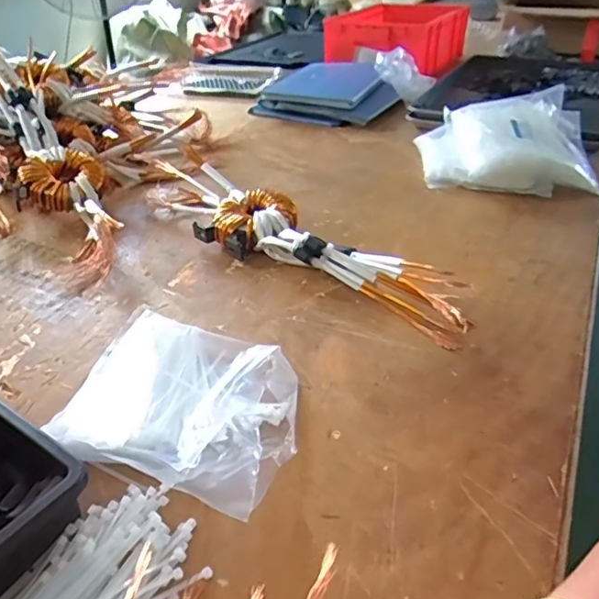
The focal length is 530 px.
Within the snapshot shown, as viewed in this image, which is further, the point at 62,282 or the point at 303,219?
the point at 303,219

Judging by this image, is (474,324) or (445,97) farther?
(445,97)

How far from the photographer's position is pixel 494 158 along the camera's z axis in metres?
0.868

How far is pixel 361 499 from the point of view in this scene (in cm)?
43.0

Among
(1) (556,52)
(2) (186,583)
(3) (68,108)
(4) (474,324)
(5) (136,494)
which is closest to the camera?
(2) (186,583)

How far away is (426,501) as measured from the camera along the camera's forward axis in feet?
1.403

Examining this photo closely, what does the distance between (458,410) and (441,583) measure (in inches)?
6.60

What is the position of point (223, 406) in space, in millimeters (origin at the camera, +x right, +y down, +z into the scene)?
(-71, 101, 499)

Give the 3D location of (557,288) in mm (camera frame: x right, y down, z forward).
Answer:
(318, -14, 664)

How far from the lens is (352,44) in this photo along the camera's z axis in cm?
139.7

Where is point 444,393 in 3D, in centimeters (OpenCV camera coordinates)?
(14.2, 9.2, 52.5)

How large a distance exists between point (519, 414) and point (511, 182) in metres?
0.494

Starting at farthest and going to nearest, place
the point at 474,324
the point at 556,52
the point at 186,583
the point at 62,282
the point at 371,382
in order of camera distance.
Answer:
the point at 556,52 > the point at 62,282 > the point at 474,324 > the point at 371,382 > the point at 186,583

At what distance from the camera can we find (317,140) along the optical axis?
43.16 inches

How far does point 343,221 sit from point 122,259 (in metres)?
0.327

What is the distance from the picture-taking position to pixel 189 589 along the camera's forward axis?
368 mm

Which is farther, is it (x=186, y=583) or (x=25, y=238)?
(x=25, y=238)

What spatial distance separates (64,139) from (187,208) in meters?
0.288

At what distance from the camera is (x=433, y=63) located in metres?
1.501

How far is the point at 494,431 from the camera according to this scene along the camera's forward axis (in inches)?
19.08

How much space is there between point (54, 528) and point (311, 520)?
190 mm

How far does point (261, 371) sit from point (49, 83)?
2.321ft

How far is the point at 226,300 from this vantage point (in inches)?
25.83
